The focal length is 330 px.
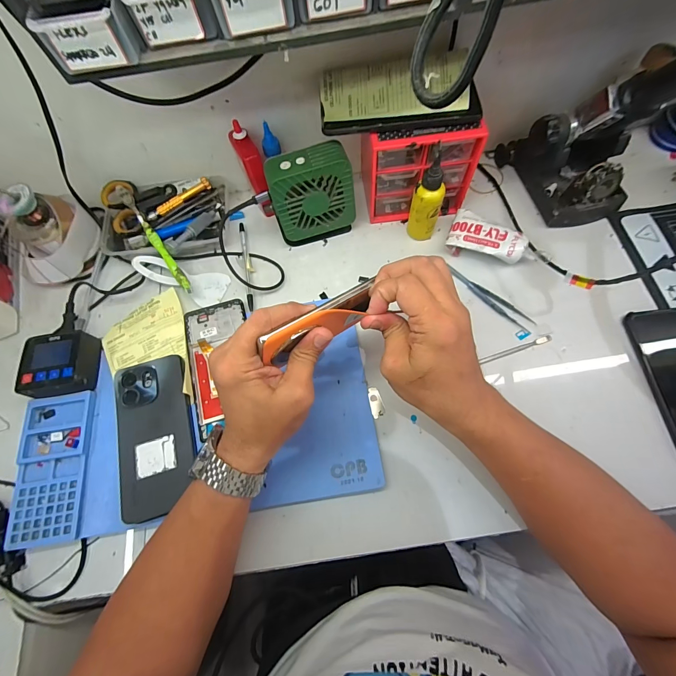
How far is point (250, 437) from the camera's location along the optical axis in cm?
26.2

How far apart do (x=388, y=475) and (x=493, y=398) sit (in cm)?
14.2

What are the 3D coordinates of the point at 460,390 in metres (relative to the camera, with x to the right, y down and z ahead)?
(0.093, 0.040, 0.254)

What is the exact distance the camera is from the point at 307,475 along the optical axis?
0.343 metres

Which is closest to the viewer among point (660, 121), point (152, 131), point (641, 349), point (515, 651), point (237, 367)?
point (237, 367)

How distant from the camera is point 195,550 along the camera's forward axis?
26.7cm

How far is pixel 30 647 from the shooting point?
32.1cm

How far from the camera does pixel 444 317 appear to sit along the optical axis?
241 millimetres

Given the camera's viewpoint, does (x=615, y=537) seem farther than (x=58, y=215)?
No

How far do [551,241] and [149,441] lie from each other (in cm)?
53.0

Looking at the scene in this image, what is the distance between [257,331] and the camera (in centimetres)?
24.7

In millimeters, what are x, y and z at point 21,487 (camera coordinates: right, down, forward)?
(-328, 155, 347)

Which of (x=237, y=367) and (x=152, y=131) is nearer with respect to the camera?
(x=237, y=367)

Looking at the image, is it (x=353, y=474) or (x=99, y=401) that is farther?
(x=99, y=401)

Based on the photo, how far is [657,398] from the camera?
35.2cm

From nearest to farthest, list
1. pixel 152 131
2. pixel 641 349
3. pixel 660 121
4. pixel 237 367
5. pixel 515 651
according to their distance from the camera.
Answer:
pixel 237 367 < pixel 515 651 < pixel 641 349 < pixel 152 131 < pixel 660 121

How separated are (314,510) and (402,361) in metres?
0.192

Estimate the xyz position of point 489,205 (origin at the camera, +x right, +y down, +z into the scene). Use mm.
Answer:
(208, -182, 460)

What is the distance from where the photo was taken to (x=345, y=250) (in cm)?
45.5

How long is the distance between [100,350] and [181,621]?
30.1cm

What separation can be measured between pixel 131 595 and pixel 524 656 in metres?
0.360

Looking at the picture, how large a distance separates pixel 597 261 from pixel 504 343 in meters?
0.169

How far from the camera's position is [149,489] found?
33.6 centimetres
